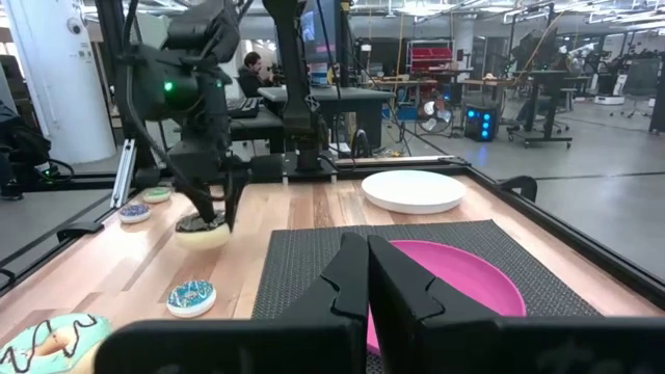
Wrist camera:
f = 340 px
Operator: If a hook dragged the pink plate at pixel (460, 268) horizontally until it reached the nearer side edge of the picture, would it move left or right?
Robot: right
Operator: In normalised coordinates running from -1 at the left edge to +1 at the right edge, is the pink plate at pixel (460, 268)'s horizontal coordinate negative or positive?
Robot: positive
